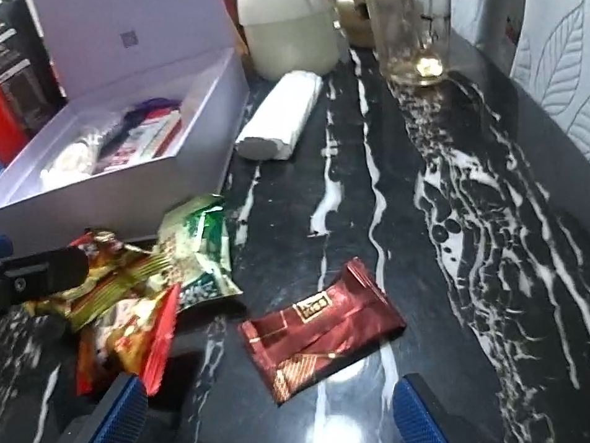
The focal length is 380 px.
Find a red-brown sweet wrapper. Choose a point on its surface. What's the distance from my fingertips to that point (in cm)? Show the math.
Where the fingertips would meet: at (273, 377), depth ≈ 12.9 cm
Red-brown sweet wrapper: at (303, 340), depth ≈ 16.7 cm
Ahead = object depth − fingertip depth = 16.7 − 12.9 = 3.8 cm
Right of the fingertips ≈ 1.4 cm
Down from the fingertips ≈ -0.6 cm
Straight-line distance = √(ahead² + right² + down²) = √(3.8² + 1.4² + (-0.6)²) = 4.1 cm
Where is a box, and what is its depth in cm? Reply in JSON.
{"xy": [134, 20], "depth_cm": 32.7}
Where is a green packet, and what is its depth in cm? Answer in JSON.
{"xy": [193, 236], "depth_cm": 21.2}
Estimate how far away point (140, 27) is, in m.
0.333
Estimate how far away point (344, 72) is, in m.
0.375
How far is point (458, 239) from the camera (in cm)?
19.1
